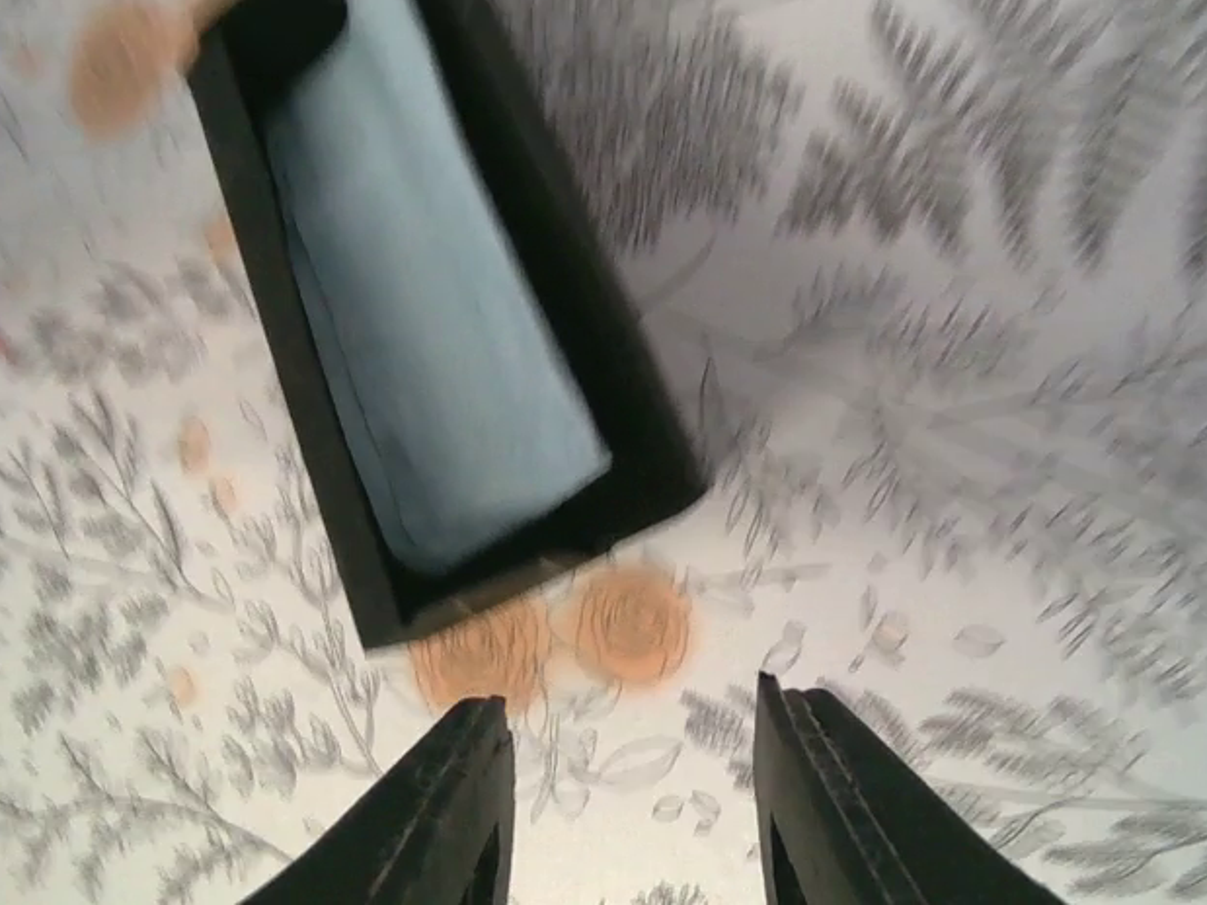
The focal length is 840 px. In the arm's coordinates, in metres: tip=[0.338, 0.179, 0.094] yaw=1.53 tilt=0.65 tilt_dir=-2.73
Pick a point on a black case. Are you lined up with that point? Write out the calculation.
Black case: pixel (275, 28)
Spot straight below the gripper: (789, 656)
Offset right in the picture: about -0.123 m
Offset up in the picture: about 0.157 m
Picture right, in the arm's axes = (cos(yaw), sin(yaw)) = (cos(1.53), sin(1.53)) = (0.041, 0.999)
Picture up, in the arm's axes = (-sin(yaw), cos(yaw)) = (-0.999, 0.041)
Move = offset right * picture right + offset up * picture up = -0.123 * (0.041, 0.999) + 0.157 * (-0.999, 0.041) = (-0.162, -0.116) m
New position = tip + move = (0.338, 0.179) + (-0.162, -0.116) = (0.176, 0.063) m
Distance to move = sqrt((-0.162)^2 + (-0.116)^2) = 0.199 m
Lined up (within 0.02 m)? 0.199 >= 0.02, so no
